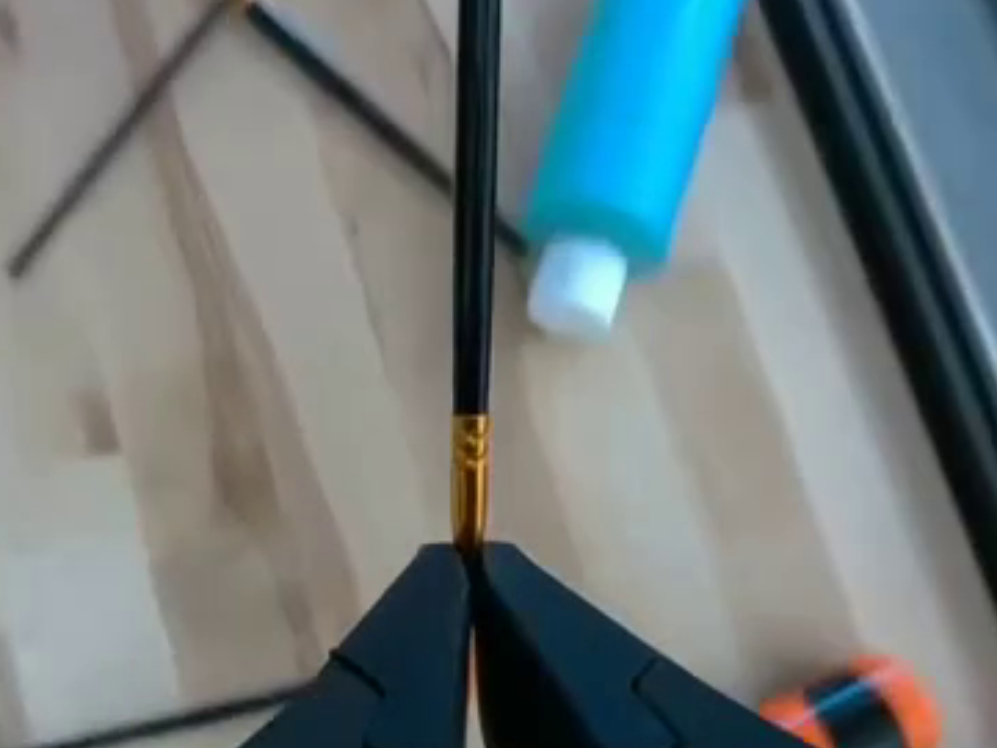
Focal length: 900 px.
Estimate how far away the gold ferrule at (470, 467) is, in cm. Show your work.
Physical size ~ 1.5 cm
Edges: (470, 415), (470, 547)
Apparent size = 547 - 415 = 132 px
Depth = focal length * physical size / apparent size = 900 * 1.5 / 132 = 10.2 cm
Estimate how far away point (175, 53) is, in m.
0.31
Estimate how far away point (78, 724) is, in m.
0.26
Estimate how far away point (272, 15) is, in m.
0.31
